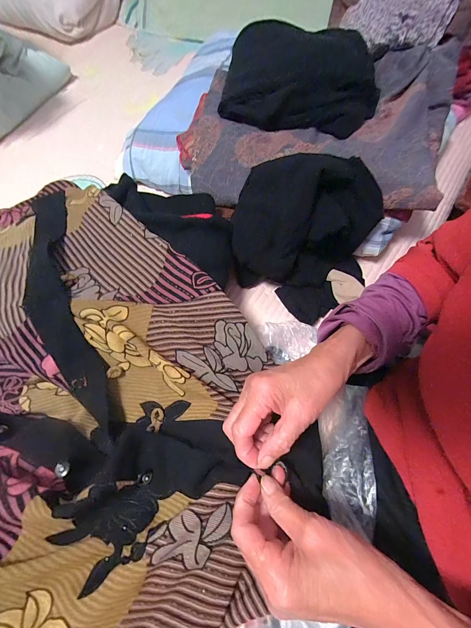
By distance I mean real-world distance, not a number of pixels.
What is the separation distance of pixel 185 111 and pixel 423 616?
2.113 ft

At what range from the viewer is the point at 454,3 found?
0.452 metres

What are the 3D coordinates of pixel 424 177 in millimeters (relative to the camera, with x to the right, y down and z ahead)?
(244, -176, 359)

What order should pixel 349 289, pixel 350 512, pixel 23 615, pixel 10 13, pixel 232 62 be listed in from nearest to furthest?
pixel 23 615, pixel 350 512, pixel 349 289, pixel 232 62, pixel 10 13

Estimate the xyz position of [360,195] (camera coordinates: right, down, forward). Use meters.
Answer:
(0.157, -0.150, 0.352)

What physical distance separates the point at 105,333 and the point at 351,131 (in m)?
0.443

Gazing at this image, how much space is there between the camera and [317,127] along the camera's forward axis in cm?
41.7

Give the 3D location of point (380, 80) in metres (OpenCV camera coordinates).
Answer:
(0.214, -0.344, 0.411)

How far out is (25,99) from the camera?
1.942ft

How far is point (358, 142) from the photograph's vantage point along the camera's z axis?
1.263ft

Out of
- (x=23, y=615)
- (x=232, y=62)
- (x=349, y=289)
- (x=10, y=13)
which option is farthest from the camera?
(x=10, y=13)

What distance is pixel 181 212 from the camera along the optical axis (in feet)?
1.252

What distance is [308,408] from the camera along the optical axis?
22.7 cm

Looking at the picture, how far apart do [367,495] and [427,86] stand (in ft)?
1.727

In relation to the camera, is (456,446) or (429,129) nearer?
(456,446)

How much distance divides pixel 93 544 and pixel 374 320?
30.4cm

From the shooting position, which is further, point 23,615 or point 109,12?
point 109,12

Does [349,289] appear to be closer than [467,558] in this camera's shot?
No

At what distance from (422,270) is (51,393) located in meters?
0.444

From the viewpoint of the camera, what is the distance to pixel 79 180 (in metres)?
0.529

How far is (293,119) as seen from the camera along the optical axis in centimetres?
41.1

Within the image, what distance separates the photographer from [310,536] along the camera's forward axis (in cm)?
19.1

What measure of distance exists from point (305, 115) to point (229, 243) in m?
0.227
